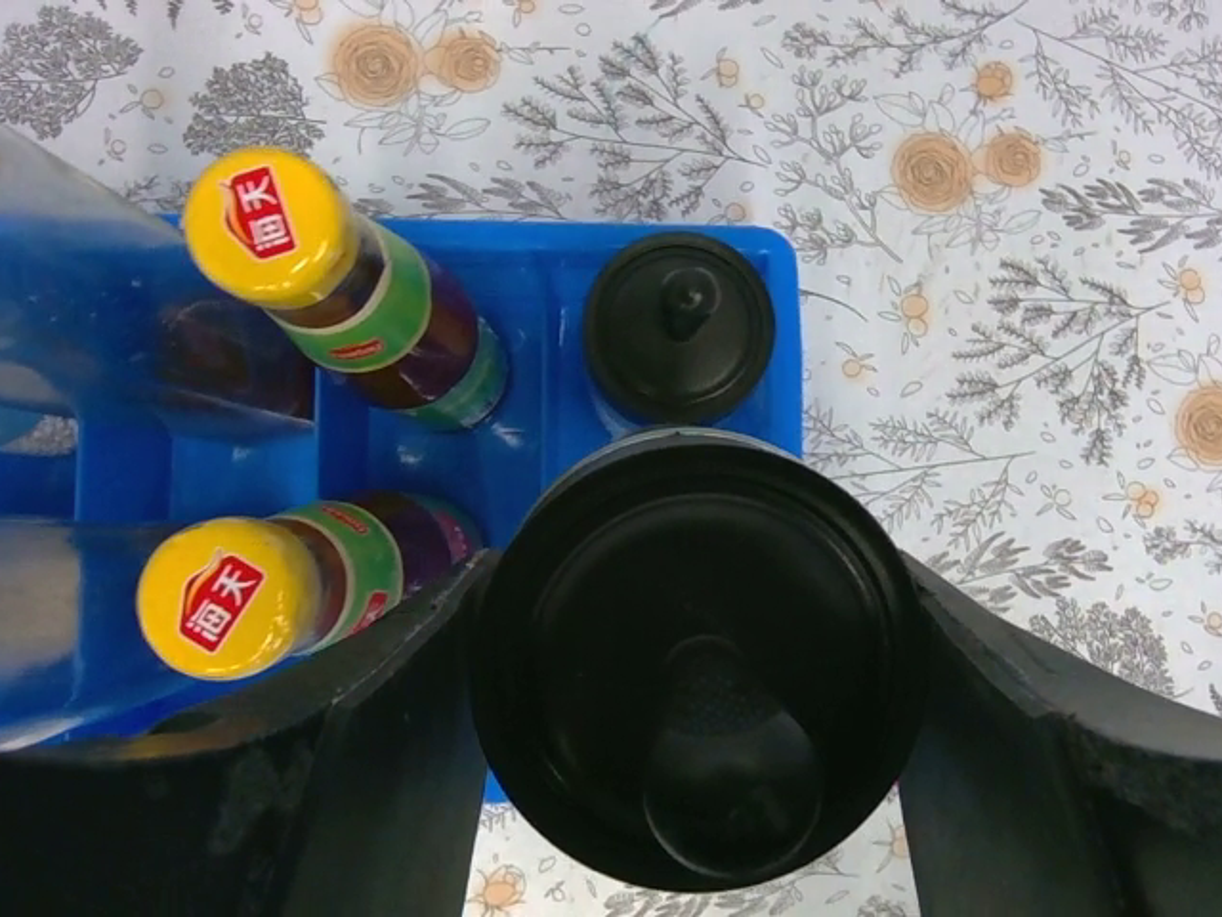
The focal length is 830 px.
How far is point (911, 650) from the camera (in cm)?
11.3
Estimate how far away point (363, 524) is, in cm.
22.1
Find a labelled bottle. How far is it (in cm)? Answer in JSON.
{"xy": [359, 297], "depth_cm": 19.9}
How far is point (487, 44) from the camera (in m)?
0.377
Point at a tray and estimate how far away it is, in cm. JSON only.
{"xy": [146, 476], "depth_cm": 33.6}
